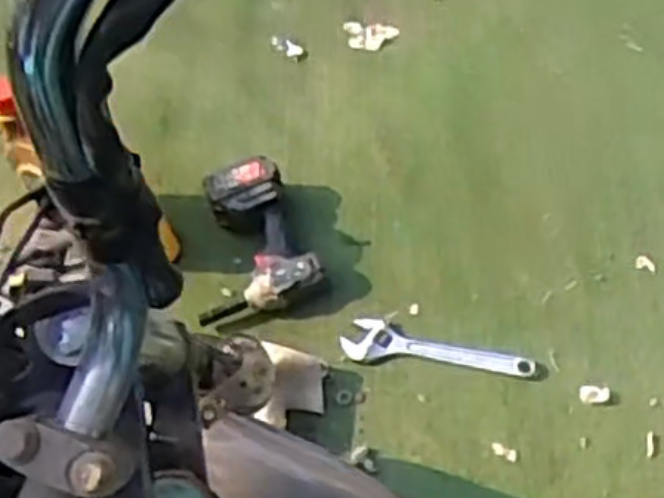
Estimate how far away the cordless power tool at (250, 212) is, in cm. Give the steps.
Opposite edges: (261, 156), (261, 312)
Actual size parallel to the image plane ~ 25.1 cm
Size in the image = 312 - 156 = 156 px
Focal length ~ 990 px
Depth = focal length * actual size / size in the image = 990 * 25.1 / 156 = 159.3 cm
